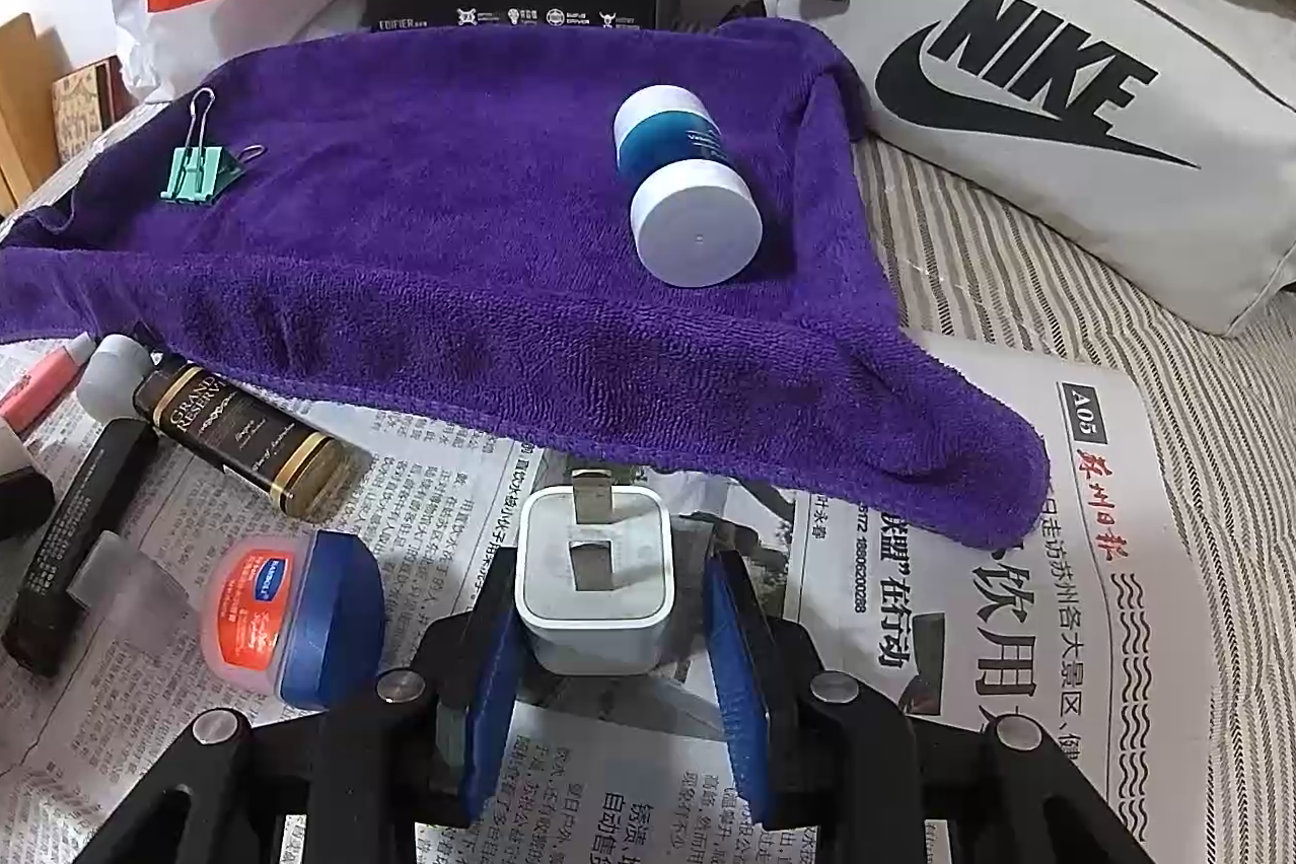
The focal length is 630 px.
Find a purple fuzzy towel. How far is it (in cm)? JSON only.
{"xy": [428, 240], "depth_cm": 19.8}
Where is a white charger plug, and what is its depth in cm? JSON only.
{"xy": [596, 543], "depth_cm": 10.3}
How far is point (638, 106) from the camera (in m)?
0.194
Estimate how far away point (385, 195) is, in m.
0.218
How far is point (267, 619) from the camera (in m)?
0.099
